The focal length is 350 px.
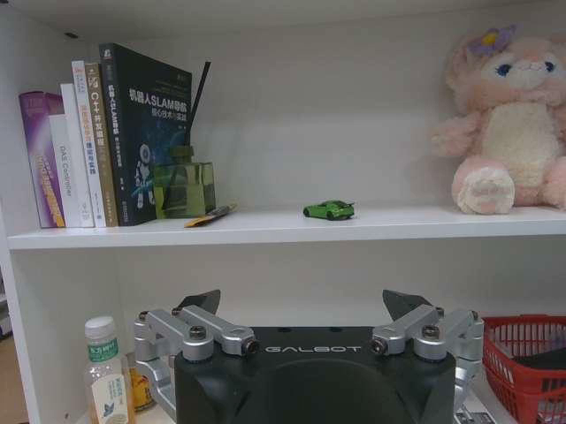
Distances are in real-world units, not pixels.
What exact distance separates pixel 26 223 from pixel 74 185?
0.089 m

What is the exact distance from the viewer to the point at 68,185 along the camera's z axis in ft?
1.711

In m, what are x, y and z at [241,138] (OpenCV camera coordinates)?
(-0.079, -0.150, 0.662)

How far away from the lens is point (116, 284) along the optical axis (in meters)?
0.731

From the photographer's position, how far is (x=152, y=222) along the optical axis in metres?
0.541

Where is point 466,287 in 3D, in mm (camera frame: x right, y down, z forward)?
(350, 135, 659)

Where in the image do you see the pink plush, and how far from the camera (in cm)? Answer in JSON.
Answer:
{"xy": [508, 116], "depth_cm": 50.0}

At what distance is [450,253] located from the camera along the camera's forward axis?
0.652 metres

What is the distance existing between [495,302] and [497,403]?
0.175m

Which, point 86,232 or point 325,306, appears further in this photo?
point 325,306

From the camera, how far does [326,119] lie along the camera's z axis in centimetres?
63.8

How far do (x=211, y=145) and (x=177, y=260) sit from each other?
0.810 feet

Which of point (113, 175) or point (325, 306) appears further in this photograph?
point (325, 306)

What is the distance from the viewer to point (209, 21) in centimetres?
57.9

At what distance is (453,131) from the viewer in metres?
0.520

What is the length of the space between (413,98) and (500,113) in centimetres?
15.1

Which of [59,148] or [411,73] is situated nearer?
[59,148]

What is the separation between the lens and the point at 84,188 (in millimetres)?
514

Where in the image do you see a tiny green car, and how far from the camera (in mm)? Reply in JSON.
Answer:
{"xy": [329, 209], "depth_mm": 469}
